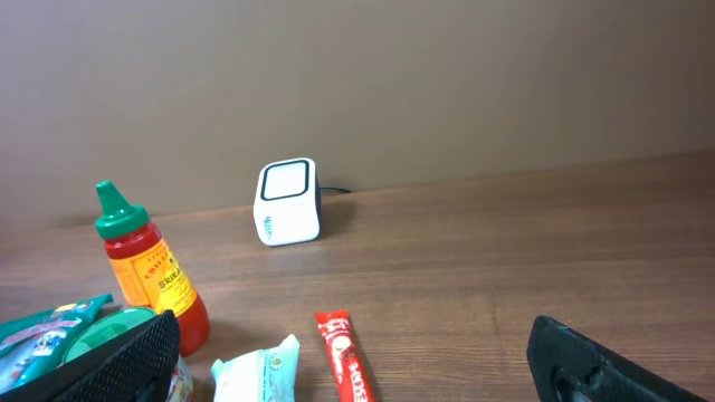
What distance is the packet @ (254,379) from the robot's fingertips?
Approximately 213 mm.

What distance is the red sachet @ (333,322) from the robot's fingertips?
Approximately 267 mm.

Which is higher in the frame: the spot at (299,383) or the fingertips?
The fingertips.

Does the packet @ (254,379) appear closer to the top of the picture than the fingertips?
No.

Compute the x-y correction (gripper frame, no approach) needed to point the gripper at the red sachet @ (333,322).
Left 21 mm / down 180 mm.

